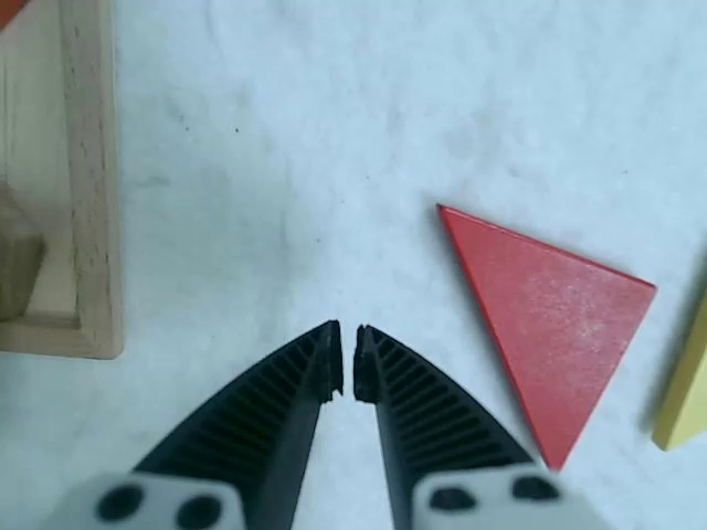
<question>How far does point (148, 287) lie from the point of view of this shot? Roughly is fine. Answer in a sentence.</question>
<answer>The z-distance from the camera to point (148, 287) is 152 millimetres.</answer>
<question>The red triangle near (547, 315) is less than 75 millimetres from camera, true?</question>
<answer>no</answer>
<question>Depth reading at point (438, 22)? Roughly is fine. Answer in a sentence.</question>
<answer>Point (438, 22) appears at a camera distance of 133 millimetres.</answer>
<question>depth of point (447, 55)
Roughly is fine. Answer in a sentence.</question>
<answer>The distance between the lens and point (447, 55) is 135 millimetres.</answer>
